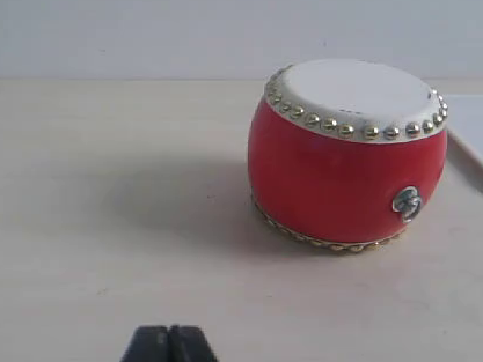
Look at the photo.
<question>teleop here, will the drum fit between the pads at 7.6 cm open? Reply YES or NO.</question>
<answer>NO</answer>
